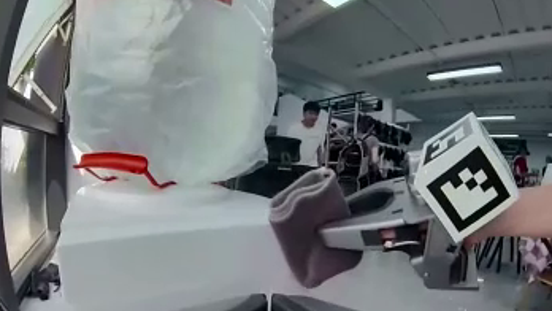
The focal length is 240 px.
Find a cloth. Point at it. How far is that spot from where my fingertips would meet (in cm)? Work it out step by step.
Where the fingertips would meet: pixel (281, 286), depth ≈ 11.0 cm
Cloth: pixel (311, 227), depth ≈ 24.3 cm
Ahead = object depth − fingertip depth = 24.3 − 11.0 = 13.3 cm
Right of the fingertips ≈ 4.0 cm
Down from the fingertips ≈ 0.0 cm
Distance = √(ahead² + right² + down²) = √(13.3² + 4.0² + 0.0²) = 13.9 cm
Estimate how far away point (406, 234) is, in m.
0.196
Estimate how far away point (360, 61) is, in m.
3.735
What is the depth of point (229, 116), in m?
0.264
